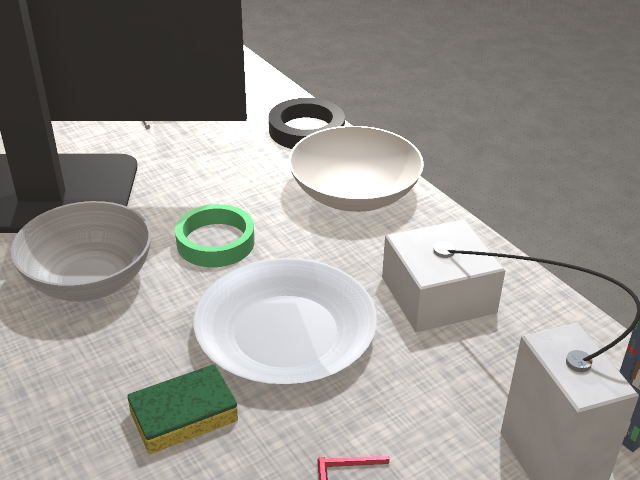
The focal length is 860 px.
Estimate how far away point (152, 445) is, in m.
0.79
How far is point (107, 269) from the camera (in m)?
1.00
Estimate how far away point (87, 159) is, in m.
1.17
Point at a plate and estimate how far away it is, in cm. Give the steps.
Pixel: (285, 321)
Edges: (194, 321), (376, 321)
Apparent span = 376 − 194 = 182 px
Actual span ≈ 19.2 cm
Depth = focal length × actual span ÷ apparent span = 860 × 19.2 ÷ 182 = 90.7 cm
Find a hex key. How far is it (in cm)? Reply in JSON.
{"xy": [347, 462], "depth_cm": 78.6}
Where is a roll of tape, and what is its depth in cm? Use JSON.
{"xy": [301, 111], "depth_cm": 128.3}
